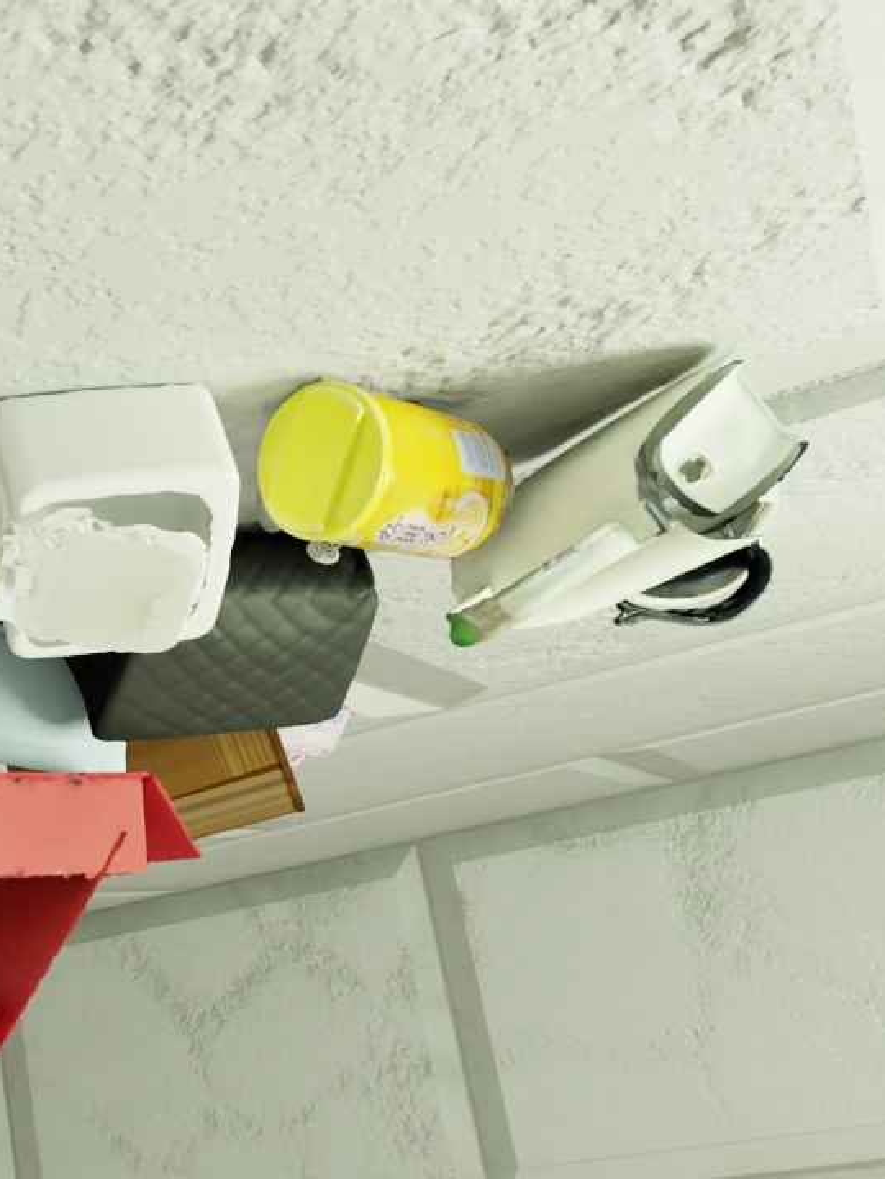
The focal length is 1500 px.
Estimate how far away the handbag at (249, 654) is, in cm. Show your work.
Edges: (65, 660), (370, 634)
Real size ~ 16.7 cm
Size in pixels = sqrt((370 - 65)**2 + (660 - 634)**2) = 306 px
Distance = focal length * real size / size in pixels = 1500 * 16.7 / 306 = 81.9 cm
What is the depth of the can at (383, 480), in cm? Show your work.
Edges: (260, 444), (501, 516)
Real size ~ 11.0 cm
Size in pixels = sqrt((501 - 260)**2 + (516 - 444)**2) = 252 px
Distance = focal length * real size / size in pixels = 1500 * 11.0 / 252 = 65.5 cm
